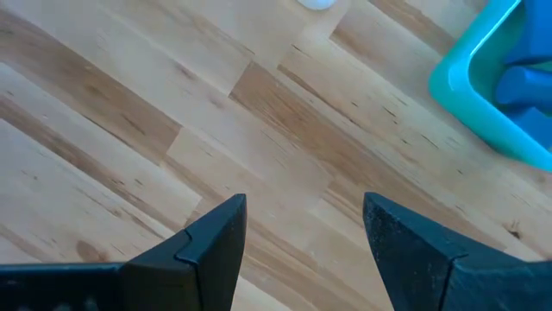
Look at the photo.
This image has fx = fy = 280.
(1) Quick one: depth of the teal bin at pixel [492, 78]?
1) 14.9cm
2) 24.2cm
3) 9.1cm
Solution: 2) 24.2cm
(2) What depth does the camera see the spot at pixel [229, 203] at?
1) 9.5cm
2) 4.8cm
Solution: 1) 9.5cm
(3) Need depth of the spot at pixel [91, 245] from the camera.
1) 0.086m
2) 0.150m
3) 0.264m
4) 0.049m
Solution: 3) 0.264m
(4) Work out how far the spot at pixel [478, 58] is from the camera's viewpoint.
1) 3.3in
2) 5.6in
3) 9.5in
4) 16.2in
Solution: 3) 9.5in
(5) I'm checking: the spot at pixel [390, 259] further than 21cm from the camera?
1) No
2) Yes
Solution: 1) No
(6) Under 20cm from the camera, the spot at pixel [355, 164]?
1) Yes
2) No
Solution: 2) No
